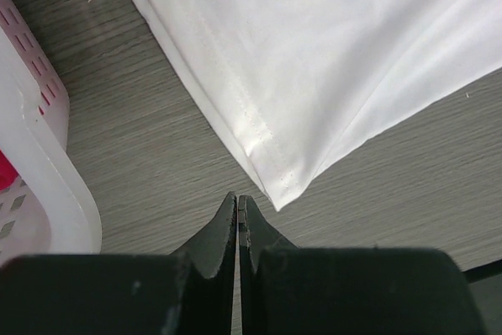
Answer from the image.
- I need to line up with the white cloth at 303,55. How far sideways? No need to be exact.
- 3cm right to line up with the white cloth at 303,55.
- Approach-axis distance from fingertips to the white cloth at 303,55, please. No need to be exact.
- The white cloth at 303,55: 8cm.
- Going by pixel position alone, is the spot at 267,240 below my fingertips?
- Yes.
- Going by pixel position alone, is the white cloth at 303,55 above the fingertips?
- Yes.
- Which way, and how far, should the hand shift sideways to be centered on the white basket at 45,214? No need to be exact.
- 5cm left, more or less.
